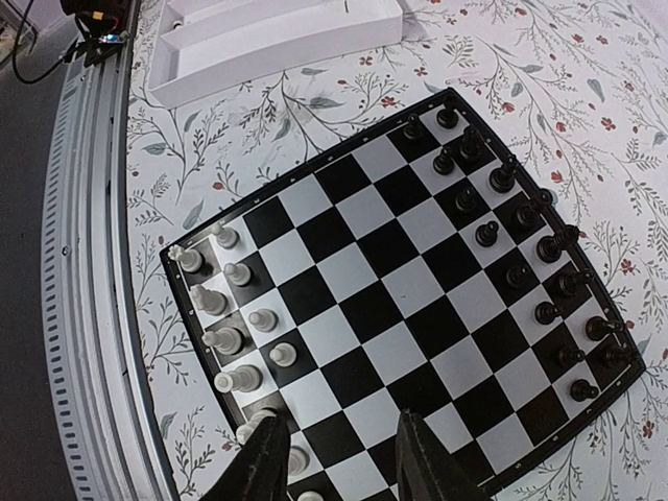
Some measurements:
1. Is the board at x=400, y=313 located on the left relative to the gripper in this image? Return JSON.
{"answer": false}
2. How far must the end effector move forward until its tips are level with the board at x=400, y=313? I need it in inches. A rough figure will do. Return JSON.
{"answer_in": 5}
